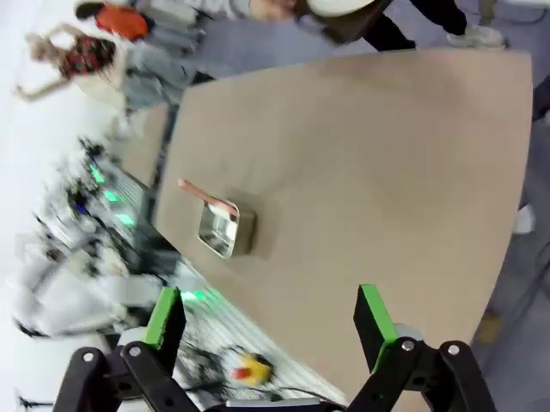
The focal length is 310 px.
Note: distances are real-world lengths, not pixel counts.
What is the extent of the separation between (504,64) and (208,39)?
370.9 cm

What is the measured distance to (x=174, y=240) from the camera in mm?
1059

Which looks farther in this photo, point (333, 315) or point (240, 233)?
point (240, 233)

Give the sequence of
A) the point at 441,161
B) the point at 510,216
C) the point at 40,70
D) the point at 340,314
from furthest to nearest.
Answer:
the point at 40,70 > the point at 340,314 > the point at 441,161 > the point at 510,216

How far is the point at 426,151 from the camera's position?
426mm

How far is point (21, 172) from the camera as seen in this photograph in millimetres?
2982

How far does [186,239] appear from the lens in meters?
0.98

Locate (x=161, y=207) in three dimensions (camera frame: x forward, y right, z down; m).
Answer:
(1.191, -0.455, -0.014)

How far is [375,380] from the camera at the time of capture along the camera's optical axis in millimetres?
86

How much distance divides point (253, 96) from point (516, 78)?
63.8 cm

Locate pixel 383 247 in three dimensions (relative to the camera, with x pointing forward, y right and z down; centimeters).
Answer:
(46.8, 16.9, 5.8)

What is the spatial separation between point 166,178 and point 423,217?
3.363ft

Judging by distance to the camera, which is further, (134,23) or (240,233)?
(134,23)

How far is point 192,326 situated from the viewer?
45.67 inches

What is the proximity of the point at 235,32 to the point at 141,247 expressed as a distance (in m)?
2.27

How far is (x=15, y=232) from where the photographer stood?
10.033 ft

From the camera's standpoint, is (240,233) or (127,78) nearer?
(240,233)

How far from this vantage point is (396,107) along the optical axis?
1.542 feet

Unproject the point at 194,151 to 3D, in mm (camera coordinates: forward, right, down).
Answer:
(1023, -276, -201)

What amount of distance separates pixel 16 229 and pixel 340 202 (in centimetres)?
433.6

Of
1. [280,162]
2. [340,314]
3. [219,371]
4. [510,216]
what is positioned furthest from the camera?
[219,371]

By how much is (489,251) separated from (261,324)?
48.8 centimetres

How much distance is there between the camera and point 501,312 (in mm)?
948
